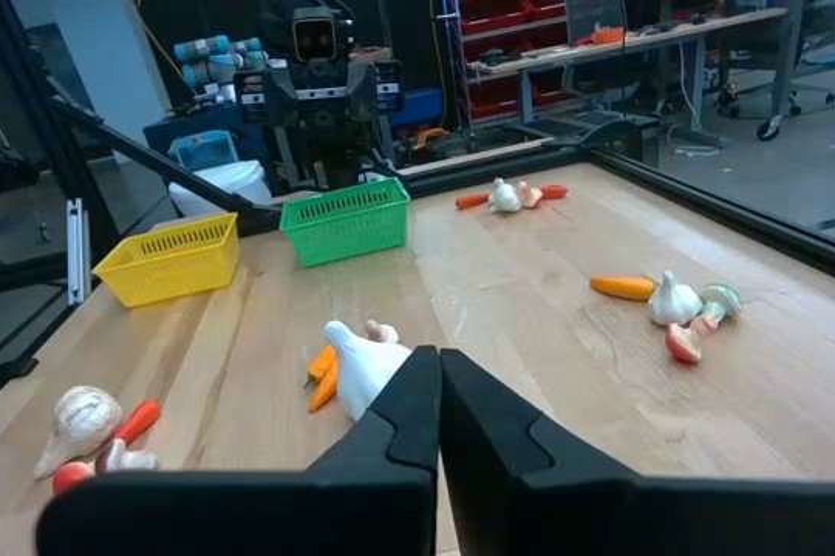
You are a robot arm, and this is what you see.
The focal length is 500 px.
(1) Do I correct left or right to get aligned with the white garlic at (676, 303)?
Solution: Confirmed: right.
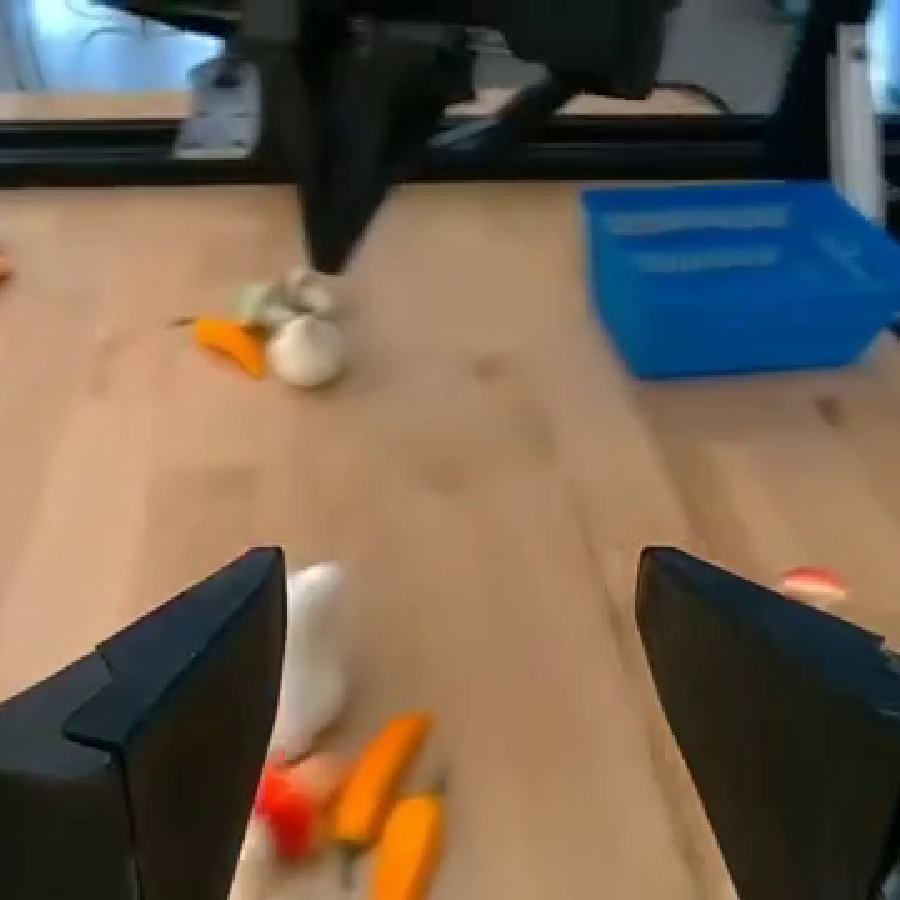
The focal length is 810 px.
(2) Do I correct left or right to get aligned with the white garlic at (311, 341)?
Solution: Confirmed: left.
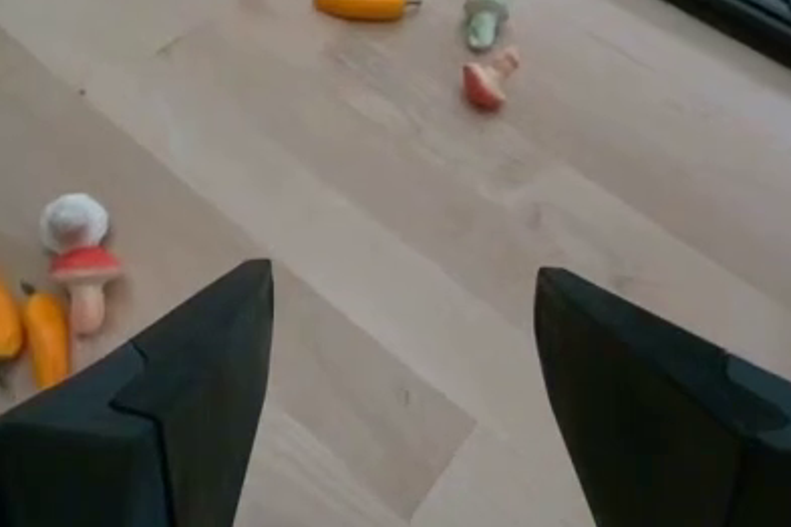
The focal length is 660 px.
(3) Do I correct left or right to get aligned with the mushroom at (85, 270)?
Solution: Confirmed: left.
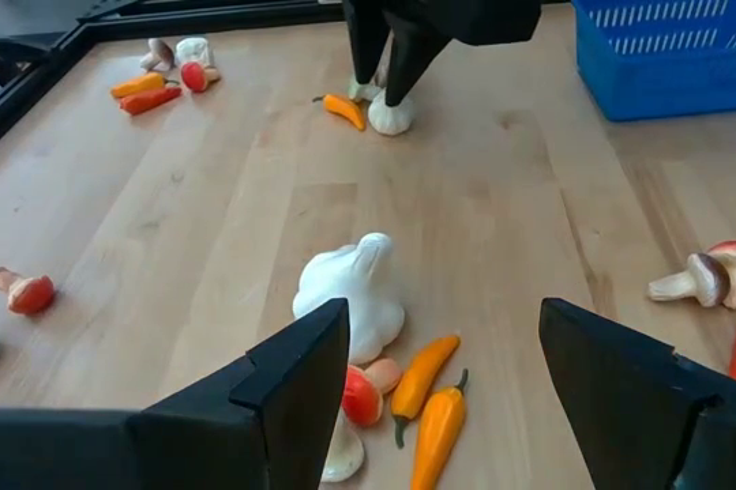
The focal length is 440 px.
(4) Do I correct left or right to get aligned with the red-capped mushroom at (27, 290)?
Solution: Confirmed: left.
